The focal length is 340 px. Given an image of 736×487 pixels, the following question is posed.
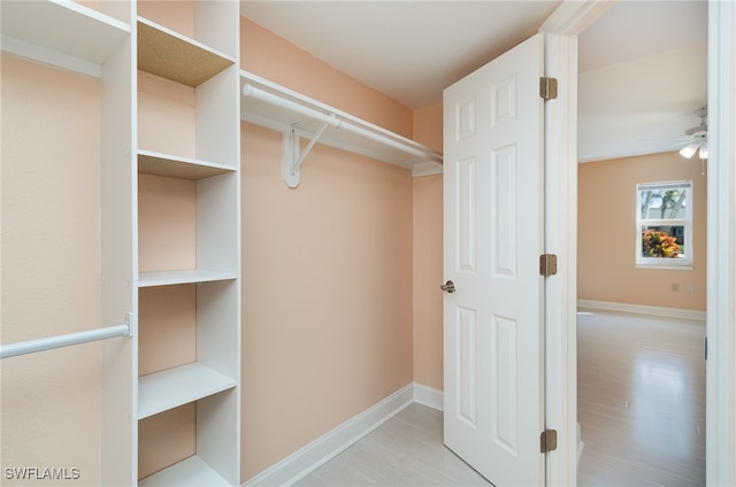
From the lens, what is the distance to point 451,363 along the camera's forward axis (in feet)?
6.68

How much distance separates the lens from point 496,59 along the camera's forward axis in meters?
1.75

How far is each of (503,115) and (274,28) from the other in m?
1.19

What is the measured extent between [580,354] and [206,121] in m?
4.18

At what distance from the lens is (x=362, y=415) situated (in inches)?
86.5

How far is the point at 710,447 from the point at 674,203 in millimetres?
5928

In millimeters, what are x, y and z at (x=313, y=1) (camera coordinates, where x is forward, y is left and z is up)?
(1448, 233, 1033)

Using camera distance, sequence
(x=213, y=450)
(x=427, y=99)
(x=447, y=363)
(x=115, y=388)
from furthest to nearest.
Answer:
(x=427, y=99) → (x=447, y=363) → (x=213, y=450) → (x=115, y=388)

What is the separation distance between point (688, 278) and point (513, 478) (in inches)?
213

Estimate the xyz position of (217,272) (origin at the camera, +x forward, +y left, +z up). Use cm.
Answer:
(118, 52, -10)

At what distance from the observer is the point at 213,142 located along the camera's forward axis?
1.22 metres

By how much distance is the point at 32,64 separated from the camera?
0.97 metres

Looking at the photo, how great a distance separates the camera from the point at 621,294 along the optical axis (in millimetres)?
5730

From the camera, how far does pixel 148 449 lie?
1.19 metres

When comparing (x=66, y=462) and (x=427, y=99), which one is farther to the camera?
(x=427, y=99)

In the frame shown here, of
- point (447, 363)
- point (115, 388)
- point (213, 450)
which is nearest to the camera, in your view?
point (115, 388)

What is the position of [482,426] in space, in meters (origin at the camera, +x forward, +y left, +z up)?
(1.82, -0.61, -0.98)

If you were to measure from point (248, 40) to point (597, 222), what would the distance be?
630 centimetres

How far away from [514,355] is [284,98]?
1599mm

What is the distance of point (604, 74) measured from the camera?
2.21 m

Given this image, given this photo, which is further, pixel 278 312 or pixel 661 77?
pixel 661 77

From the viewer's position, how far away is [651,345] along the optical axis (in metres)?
3.95
